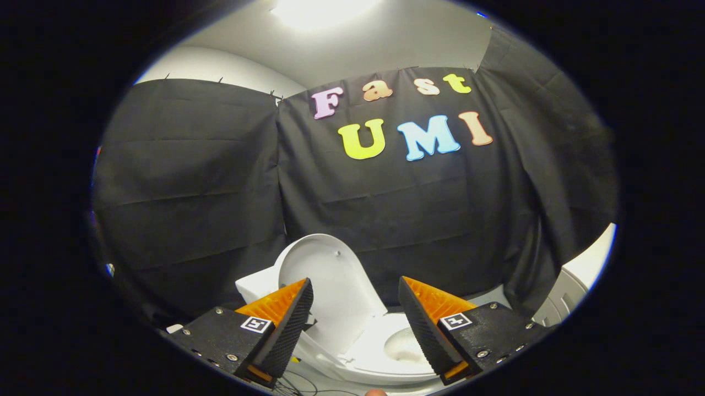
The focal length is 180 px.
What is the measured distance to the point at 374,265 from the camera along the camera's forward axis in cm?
107.4

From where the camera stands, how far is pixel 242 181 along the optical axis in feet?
3.087

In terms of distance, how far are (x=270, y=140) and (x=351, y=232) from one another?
99.5 cm

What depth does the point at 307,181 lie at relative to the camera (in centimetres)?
116.0

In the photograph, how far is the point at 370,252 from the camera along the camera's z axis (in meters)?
1.081

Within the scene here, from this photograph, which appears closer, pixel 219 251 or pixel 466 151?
pixel 219 251

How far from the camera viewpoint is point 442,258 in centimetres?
97.6

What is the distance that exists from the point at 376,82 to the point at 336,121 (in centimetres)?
60.9

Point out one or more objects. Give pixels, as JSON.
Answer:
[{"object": "tank", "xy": [256, 286]}]

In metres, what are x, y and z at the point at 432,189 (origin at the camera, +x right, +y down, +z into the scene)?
(0.450, -0.110, 1.021)

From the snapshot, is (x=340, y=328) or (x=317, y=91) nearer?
(x=340, y=328)

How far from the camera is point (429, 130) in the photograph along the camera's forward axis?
1059 millimetres

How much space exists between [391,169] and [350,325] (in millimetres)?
980

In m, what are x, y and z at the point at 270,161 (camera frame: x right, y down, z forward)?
(-0.623, -0.356, 1.152)

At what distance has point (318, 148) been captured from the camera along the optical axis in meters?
1.210

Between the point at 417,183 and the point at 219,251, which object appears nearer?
the point at 219,251

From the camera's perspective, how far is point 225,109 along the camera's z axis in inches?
33.45

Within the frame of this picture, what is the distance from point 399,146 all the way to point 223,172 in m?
1.121
